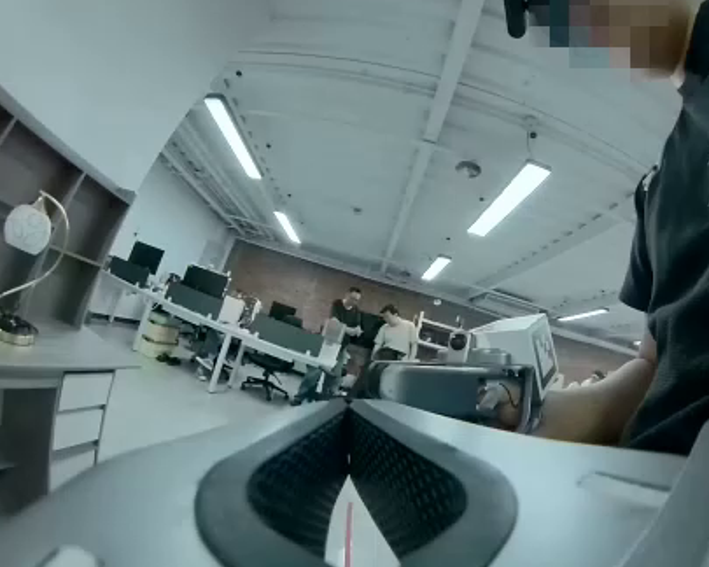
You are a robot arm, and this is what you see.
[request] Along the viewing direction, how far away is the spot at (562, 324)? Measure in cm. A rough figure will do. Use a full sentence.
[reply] Relative to the camera, the spot at (562, 324) sits at a depth of 474 centimetres.
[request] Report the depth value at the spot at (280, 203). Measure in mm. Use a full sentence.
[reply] From the lens, the spot at (280, 203) is about 4337 millimetres away.
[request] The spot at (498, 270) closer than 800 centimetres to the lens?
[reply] Yes.
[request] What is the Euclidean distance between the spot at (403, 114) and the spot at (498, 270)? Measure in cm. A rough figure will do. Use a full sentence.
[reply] The straight-line distance between the spot at (403, 114) and the spot at (498, 270) is 344 centimetres.
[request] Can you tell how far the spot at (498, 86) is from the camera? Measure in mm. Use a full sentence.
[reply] In this image, the depth of the spot at (498, 86) is roughly 1470 millimetres.
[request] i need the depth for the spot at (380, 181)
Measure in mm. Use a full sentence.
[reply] Measured from the camera, the spot at (380, 181) is 3028 millimetres away.
